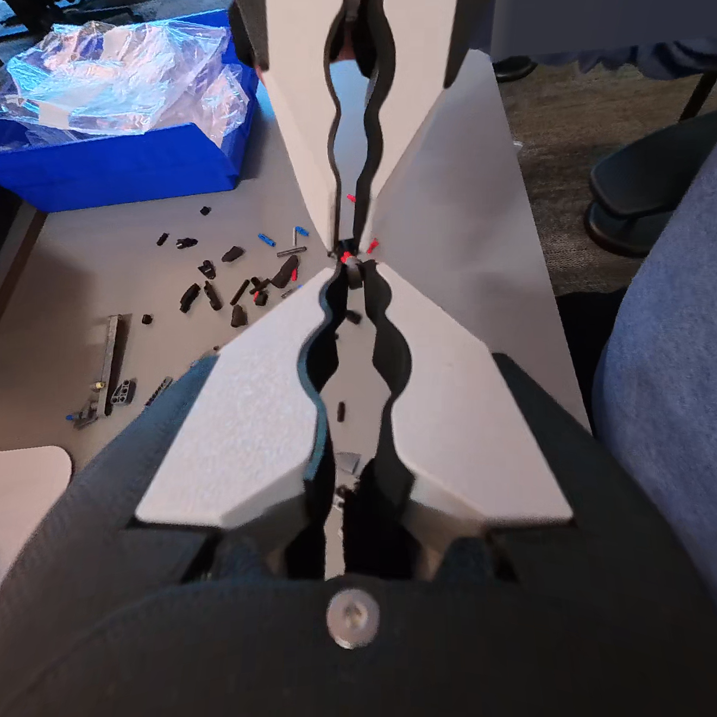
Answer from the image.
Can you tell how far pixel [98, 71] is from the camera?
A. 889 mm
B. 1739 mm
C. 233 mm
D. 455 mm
D.

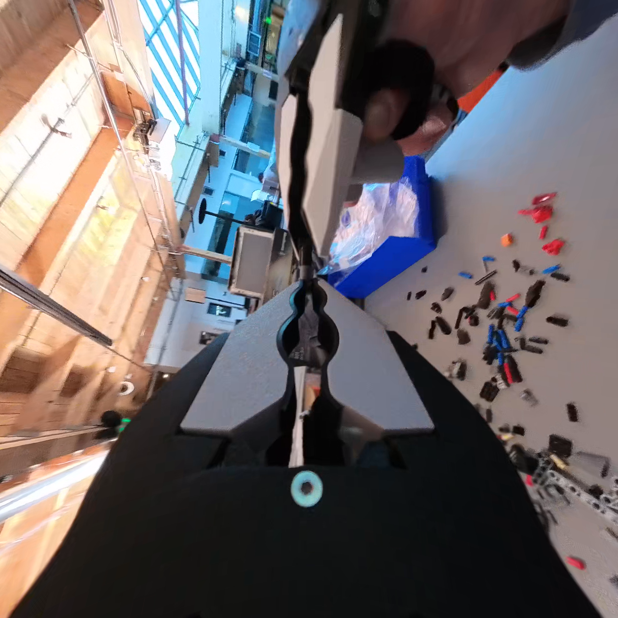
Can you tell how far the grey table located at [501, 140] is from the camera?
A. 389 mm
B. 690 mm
A.

